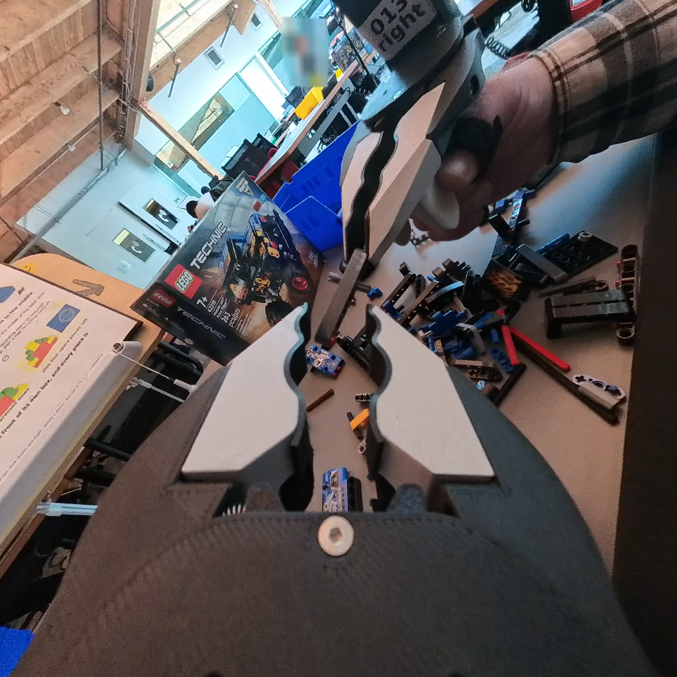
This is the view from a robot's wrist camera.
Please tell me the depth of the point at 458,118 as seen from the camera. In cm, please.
15 centimetres
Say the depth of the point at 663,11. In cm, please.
16 centimetres
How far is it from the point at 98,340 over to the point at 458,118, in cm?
39 centimetres
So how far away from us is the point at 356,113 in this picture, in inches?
109 inches
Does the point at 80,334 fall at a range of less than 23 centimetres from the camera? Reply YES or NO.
NO
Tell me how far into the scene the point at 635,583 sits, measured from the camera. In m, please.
0.11 metres
